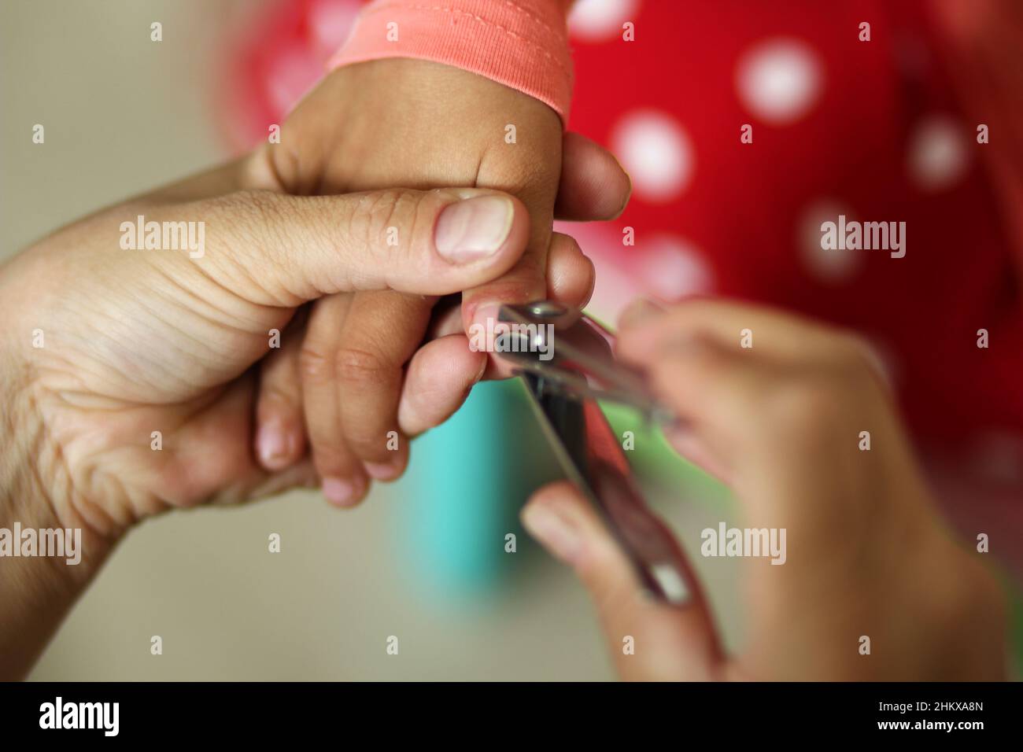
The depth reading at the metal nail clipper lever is 22 cm.
